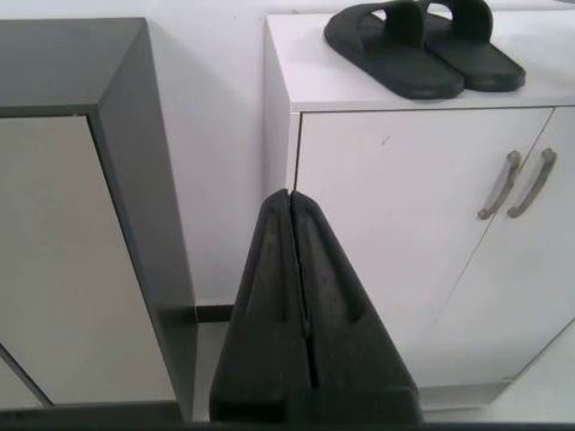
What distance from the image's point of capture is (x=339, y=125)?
1.453ft

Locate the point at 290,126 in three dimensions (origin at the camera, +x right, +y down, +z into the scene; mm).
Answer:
(3, -99, 440)

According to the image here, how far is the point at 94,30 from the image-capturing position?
527mm

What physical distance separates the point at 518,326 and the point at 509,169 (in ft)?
1.41

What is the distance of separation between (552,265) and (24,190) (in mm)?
772

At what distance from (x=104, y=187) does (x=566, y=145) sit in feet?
1.80

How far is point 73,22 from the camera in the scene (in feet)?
1.82

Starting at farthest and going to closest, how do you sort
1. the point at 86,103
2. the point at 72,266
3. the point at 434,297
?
the point at 434,297 > the point at 72,266 > the point at 86,103

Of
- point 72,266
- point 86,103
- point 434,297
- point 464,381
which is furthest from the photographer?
point 464,381

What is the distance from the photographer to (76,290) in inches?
21.31

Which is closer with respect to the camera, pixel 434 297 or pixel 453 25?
pixel 453 25

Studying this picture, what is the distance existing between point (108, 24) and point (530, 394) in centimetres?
125.0

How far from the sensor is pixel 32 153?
395 mm

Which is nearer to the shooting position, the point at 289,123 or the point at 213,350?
the point at 289,123

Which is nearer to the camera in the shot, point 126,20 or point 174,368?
point 126,20

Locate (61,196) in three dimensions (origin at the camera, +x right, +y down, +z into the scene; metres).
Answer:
(-0.261, -0.021, 0.433)

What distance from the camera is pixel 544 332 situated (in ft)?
2.64

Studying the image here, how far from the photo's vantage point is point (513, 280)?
0.68 m

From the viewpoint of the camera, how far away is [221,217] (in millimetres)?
873

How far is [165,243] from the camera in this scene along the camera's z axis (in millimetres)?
690

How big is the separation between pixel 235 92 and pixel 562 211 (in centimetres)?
53.8

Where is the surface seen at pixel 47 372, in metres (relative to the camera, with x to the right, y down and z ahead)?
(-0.442, 0.291, 0.681)

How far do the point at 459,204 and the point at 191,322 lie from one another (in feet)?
2.33
